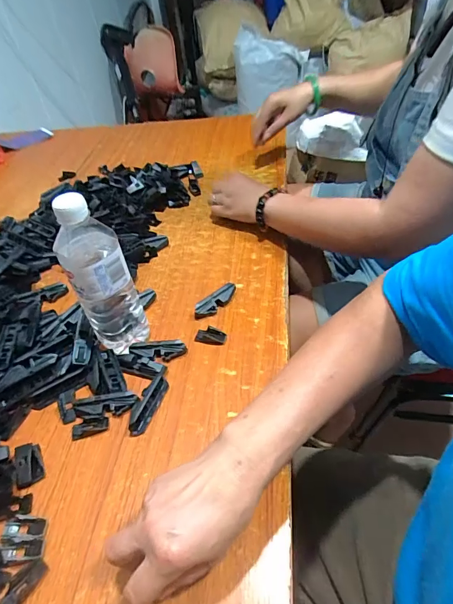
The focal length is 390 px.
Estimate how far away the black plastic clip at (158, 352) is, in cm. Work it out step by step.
Opposite edges: (129, 352), (187, 350)
Physical span ≈ 7.3 cm
Span in pixels = √((187 − 129)² + (352 − 350)²) = 58 px
Depth = focal length × physical span ÷ span in pixels = 390 × 7.3 ÷ 58 = 49.1 cm
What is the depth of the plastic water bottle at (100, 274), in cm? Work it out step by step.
Opposite edges: (61, 194), (137, 343)
Physical span ≈ 19.7 cm
Span in pixels = √((137 − 61)² + (343 − 194)²) = 167 px
Depth = focal length × physical span ÷ span in pixels = 390 × 19.7 ÷ 167 = 46.0 cm
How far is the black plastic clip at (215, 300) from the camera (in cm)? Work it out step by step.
Opposite edges: (195, 316), (236, 287)
Physical span ≈ 7.0 cm
Span in pixels = √((236 − 195)² + (316 − 287)²) = 50 px
Depth = focal length × physical span ÷ span in pixels = 390 × 7.0 ÷ 50 = 54.6 cm
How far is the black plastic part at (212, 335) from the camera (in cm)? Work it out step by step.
Opposite edges: (197, 332), (226, 339)
Physical span ≈ 3.9 cm
Span in pixels = √((226 − 197)² + (339 − 332)²) = 30 px
Depth = focal length × physical span ÷ span in pixels = 390 × 3.9 ÷ 30 = 50.7 cm
